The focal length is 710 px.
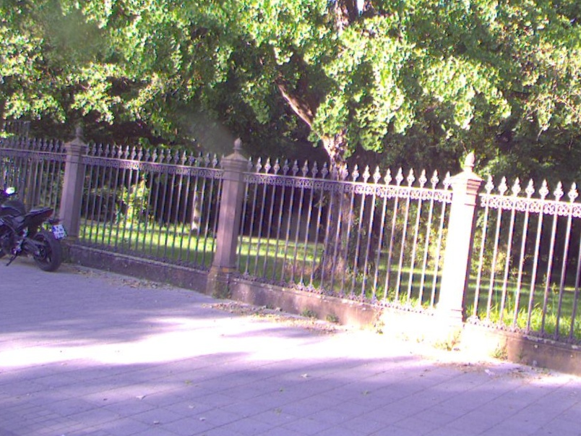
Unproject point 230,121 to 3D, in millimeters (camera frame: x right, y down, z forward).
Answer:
(-2619, -4146, 32859)

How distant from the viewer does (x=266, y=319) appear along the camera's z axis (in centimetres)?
909

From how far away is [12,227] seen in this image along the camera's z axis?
11.7 meters

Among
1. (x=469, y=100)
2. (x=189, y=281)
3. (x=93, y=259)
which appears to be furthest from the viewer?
(x=93, y=259)

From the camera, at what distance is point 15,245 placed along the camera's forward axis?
1143 centimetres

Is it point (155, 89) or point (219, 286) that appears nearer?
point (219, 286)

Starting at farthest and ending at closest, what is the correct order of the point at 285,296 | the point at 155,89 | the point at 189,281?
the point at 155,89 → the point at 189,281 → the point at 285,296

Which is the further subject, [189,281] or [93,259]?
[93,259]

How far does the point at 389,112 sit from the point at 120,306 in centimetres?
412

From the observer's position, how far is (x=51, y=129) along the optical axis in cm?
3820

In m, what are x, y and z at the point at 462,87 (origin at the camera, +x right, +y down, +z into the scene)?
(2.12, -1.55, 8.63)

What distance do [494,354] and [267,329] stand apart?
268cm

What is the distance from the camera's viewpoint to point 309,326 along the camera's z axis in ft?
29.2

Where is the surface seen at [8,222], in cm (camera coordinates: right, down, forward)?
(-431, 8, 1170)

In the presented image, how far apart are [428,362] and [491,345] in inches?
37.2

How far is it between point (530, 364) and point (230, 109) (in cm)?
2416

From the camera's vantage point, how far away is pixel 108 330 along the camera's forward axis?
26.1 feet

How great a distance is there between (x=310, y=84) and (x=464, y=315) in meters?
4.84

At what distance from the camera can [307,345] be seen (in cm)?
782

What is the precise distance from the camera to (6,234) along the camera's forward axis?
11.7 metres

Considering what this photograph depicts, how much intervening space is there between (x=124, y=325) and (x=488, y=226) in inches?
169

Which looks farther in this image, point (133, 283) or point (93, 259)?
point (93, 259)

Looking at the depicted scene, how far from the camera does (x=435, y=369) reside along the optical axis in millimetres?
7161
